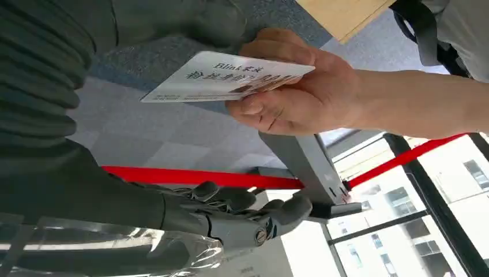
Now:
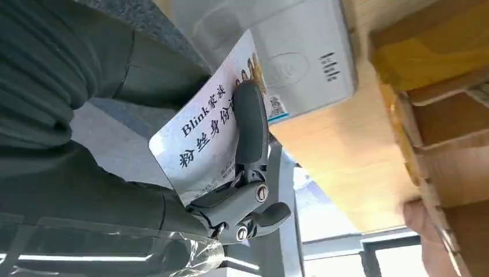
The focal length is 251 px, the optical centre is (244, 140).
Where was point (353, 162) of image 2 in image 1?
out of view
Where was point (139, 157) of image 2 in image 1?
[139, 111]
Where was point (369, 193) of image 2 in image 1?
out of view
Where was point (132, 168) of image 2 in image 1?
[139, 125]
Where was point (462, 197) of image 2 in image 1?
out of view
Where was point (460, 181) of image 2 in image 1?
out of view
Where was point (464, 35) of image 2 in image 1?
out of view
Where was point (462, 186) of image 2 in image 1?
out of view
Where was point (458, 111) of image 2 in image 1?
out of view
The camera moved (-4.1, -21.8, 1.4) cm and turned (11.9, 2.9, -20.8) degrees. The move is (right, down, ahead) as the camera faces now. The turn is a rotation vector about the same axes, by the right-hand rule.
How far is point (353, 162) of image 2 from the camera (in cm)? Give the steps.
Match in image 1: out of view, so can't triangulate
Depth: about 31.1 cm
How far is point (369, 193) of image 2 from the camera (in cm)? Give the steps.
Match in image 1: out of view, so can't triangulate
Depth: about 38.3 cm
